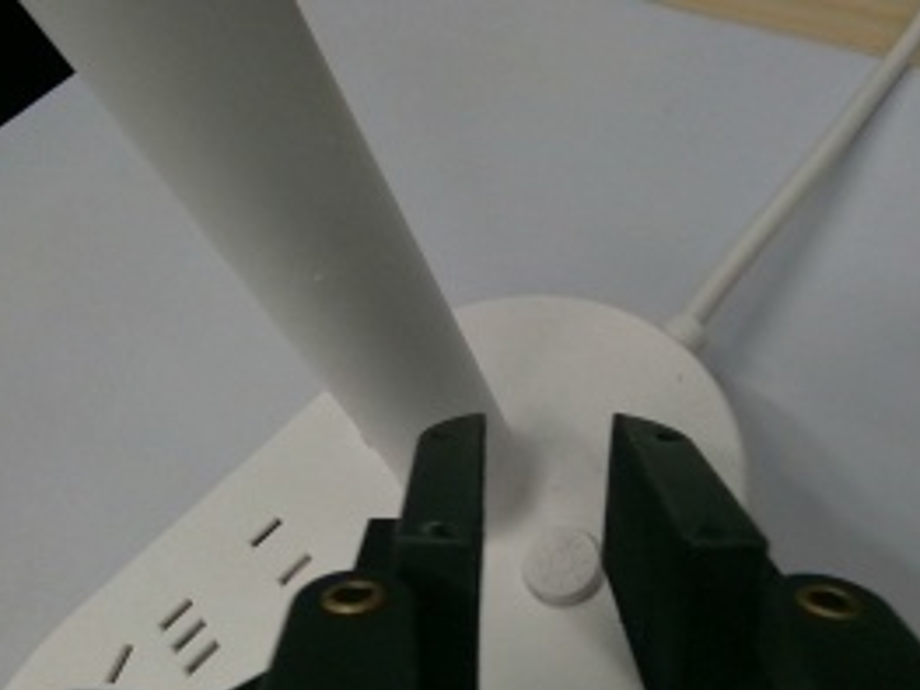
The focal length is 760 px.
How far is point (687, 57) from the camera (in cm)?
25.2
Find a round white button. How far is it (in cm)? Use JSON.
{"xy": [561, 565], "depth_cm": 13.4}
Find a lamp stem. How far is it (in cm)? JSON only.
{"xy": [257, 194], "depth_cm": 8.2}
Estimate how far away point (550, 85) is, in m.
0.268
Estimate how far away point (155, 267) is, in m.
0.286
